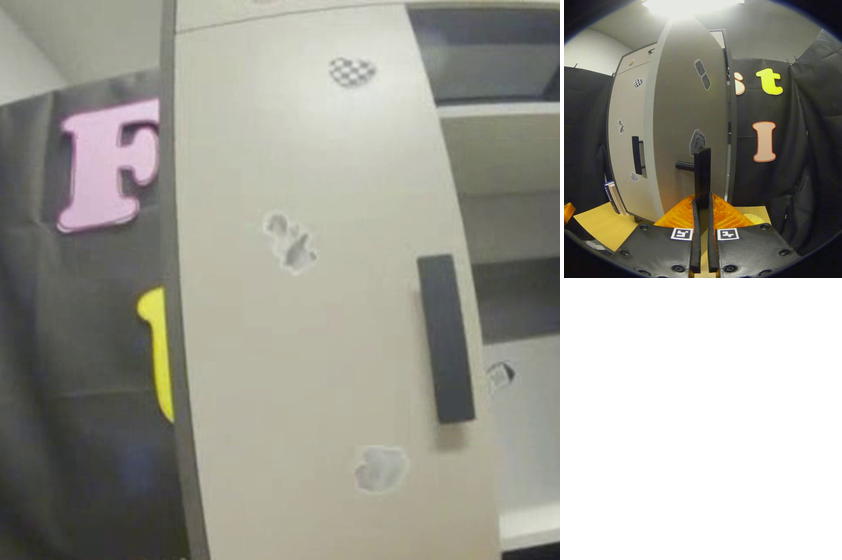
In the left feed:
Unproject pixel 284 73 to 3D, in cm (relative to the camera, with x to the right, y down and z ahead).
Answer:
(0.3, -23.9, 53.1)

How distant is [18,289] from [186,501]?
79.1 centimetres

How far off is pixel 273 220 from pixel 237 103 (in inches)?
5.93

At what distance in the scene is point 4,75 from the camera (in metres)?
2.066

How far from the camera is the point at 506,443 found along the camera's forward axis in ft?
2.326

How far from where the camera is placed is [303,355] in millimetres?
459

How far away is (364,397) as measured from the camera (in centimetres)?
44.0

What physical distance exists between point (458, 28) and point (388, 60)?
0.175 meters

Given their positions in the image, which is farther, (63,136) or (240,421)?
(63,136)

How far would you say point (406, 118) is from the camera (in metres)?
0.490

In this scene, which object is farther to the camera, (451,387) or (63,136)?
(63,136)

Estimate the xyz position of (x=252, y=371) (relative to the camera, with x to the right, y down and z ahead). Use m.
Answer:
(-0.023, 0.088, 0.464)

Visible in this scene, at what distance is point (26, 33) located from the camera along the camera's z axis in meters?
2.310

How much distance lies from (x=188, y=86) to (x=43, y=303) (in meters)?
0.689

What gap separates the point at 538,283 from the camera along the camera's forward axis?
751 mm

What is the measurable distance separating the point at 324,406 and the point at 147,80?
1.068 meters

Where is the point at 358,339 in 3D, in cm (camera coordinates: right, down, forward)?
(6.5, 5.6, 45.2)

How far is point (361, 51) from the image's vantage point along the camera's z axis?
521mm

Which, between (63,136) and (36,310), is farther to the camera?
(63,136)

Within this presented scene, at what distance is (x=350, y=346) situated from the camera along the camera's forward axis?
45.2 cm

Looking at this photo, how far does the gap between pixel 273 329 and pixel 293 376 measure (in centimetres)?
4.8

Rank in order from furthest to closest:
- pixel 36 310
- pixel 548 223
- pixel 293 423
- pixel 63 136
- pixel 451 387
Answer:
pixel 63 136 → pixel 36 310 → pixel 548 223 → pixel 293 423 → pixel 451 387

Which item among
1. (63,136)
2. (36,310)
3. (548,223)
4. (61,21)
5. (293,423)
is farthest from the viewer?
(61,21)
